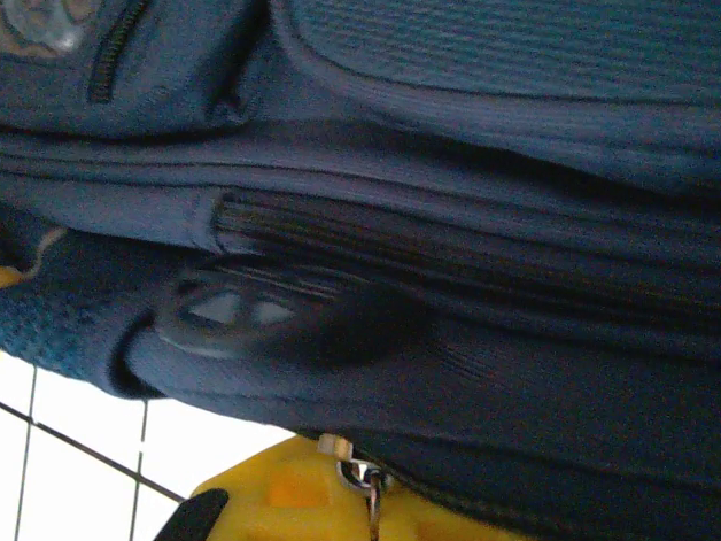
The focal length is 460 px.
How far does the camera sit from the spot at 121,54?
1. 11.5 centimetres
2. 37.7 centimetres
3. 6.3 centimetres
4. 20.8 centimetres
1

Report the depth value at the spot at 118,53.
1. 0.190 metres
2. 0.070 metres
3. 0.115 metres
3

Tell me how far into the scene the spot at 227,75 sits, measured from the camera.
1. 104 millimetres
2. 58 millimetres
1

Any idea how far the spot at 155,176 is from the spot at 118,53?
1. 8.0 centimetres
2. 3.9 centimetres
2

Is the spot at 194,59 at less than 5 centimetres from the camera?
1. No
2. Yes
1

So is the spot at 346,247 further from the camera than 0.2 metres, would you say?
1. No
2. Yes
1

